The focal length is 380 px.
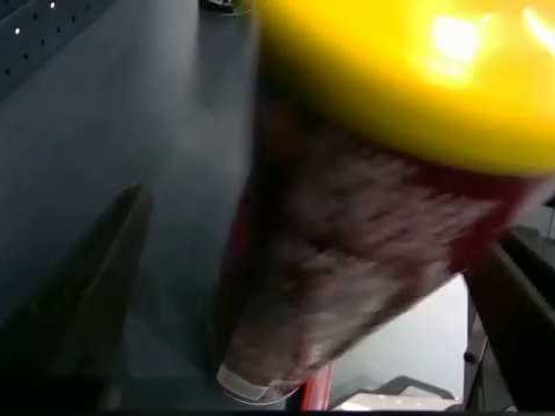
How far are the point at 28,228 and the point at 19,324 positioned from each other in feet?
0.679

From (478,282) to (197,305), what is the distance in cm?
17.1

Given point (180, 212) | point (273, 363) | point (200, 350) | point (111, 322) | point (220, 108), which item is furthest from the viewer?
point (220, 108)

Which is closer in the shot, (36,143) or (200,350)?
(200,350)

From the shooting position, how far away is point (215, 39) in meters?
0.416

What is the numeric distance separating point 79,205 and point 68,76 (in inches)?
6.05

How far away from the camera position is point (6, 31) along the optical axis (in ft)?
0.991

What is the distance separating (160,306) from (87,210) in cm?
9.0

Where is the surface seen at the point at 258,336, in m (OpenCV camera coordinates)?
(-0.007, 0.044, 0.128)

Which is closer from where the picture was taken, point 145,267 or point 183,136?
point 145,267

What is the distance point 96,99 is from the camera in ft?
1.085

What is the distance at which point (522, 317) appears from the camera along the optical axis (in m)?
0.086

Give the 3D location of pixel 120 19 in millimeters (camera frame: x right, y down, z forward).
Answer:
(-173, -208, 416)

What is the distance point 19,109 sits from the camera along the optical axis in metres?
0.310

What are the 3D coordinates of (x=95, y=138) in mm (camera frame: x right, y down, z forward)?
(-147, -56, 303)

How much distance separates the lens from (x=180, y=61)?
15.07 inches

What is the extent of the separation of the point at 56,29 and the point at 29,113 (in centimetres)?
10.1

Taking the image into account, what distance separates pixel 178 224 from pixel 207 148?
0.078 meters

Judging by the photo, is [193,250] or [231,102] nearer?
[193,250]

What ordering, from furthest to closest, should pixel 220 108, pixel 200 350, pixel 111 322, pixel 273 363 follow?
pixel 220 108 > pixel 200 350 > pixel 273 363 > pixel 111 322

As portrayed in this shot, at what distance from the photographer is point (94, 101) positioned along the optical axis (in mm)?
329

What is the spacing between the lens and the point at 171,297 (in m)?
0.233

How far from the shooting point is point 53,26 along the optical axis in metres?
0.349
